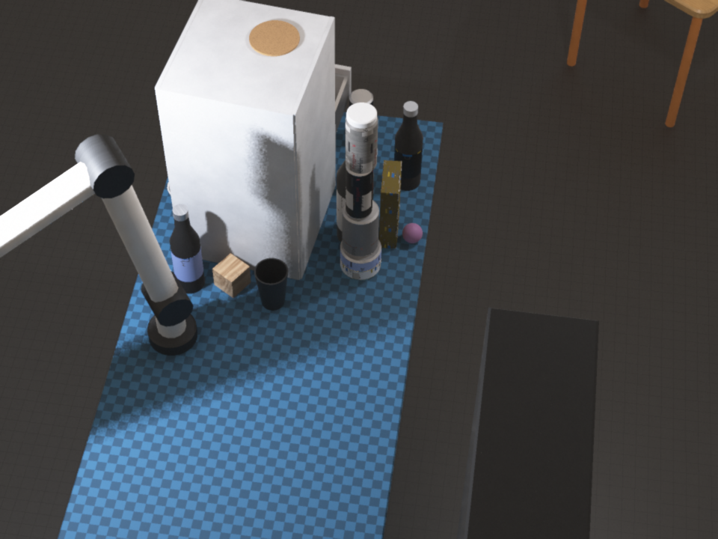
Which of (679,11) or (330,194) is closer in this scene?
(330,194)

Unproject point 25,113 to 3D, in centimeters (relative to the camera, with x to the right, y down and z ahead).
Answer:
(-101.1, -47.3, 422.9)

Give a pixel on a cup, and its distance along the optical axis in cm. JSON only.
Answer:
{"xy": [271, 282], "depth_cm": 285.7}

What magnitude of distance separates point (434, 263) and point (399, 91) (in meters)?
0.682

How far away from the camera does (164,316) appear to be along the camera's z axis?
105.38 inches

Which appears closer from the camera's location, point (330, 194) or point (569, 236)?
point (330, 194)

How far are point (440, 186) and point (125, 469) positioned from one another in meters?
1.708

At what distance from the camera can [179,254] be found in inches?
109.43

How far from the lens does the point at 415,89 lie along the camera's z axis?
4.308 m

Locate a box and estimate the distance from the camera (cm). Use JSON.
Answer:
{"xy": [390, 203], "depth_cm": 284.4}

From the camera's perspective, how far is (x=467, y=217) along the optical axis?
13.087ft

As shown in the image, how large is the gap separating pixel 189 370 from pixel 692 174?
1.935m

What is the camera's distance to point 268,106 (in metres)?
2.534

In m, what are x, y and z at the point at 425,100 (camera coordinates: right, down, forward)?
(0.205, -0.518, 4.278)

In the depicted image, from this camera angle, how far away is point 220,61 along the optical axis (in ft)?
8.549

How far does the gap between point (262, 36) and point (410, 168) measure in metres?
0.516

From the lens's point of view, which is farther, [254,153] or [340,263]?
[340,263]

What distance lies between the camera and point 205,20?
267.6cm

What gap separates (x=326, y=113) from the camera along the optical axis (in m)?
2.800
